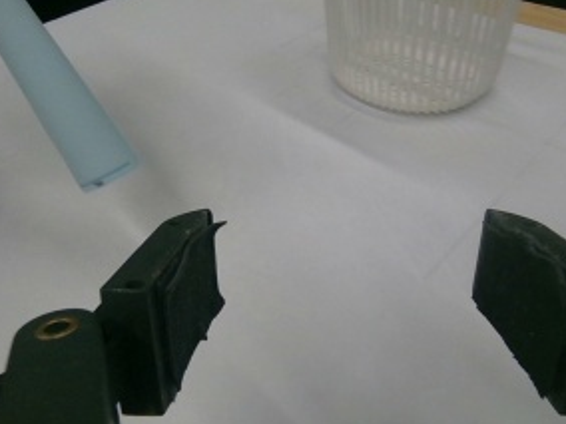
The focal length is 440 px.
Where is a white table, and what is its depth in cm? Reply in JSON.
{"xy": [339, 190], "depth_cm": 25.4}
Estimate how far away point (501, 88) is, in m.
0.311
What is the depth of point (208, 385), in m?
0.181
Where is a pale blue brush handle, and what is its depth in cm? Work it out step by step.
Location: (54, 96)
Opposite edges: (24, 92), (70, 64)
Size in pixels = sqrt((70 - 24)^2 + (92 - 64)^2) = 54 px
Physical size: about 2.4 cm
Depth = focal length * physical size / size in pixels = 440 * 2.4 / 54 = 19.6 cm
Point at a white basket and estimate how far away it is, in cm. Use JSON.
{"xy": [423, 44], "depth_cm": 25.6}
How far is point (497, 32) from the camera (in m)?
0.262
